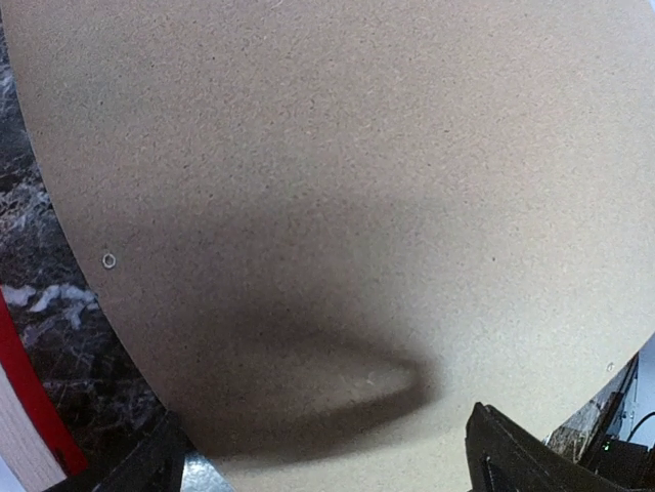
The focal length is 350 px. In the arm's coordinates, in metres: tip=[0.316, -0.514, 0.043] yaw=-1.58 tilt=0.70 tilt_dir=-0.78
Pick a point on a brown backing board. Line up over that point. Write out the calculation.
Brown backing board: at (374, 212)
Where the gripper would land: (313, 423)
Gap right in the image ≈ 0.012 m
Gap up in the image ≈ 0.063 m
Image right, in the arm's axes = (cos(yaw), sin(yaw)) = (cos(-1.58), sin(-1.58)) = (-0.009, -1.000)
Image up, in the arm's axes = (-sin(yaw), cos(yaw)) = (1.000, -0.009)
Move = gap right × image right + gap up × image up = 0.012 × (-0.009, -1.000) + 0.063 × (1.000, -0.009) = (0.063, -0.013) m
New position = tip + move = (0.316, -0.514) + (0.063, -0.013) = (0.379, -0.527) m
Length of the move = √(0.063² + (-0.013)²) = 0.064 m
Already lined up (within 0.02 m)? 0.064 ≥ 0.02, so no
